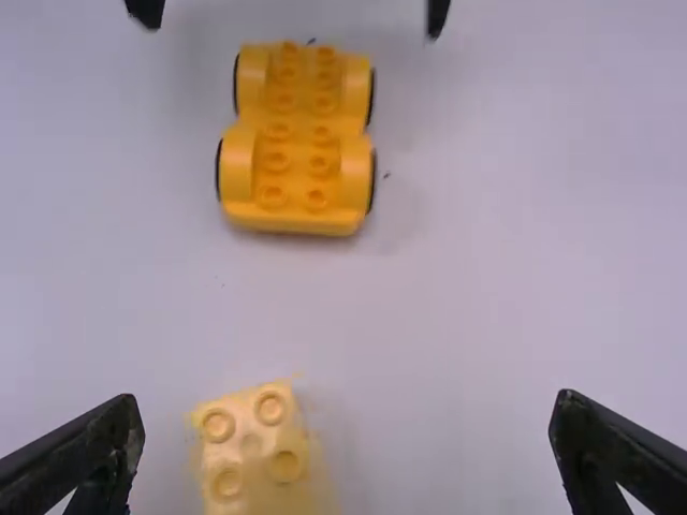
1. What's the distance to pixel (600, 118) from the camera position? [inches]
8.8 in.
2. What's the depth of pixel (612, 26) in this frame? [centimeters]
I'd estimate 25.9 cm.
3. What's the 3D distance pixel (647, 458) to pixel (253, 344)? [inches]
roughly 4.7 in
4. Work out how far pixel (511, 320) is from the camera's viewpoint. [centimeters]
I'd estimate 16.9 cm.
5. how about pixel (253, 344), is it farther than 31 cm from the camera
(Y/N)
N
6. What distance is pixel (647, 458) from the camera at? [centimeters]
6.5 cm or so.
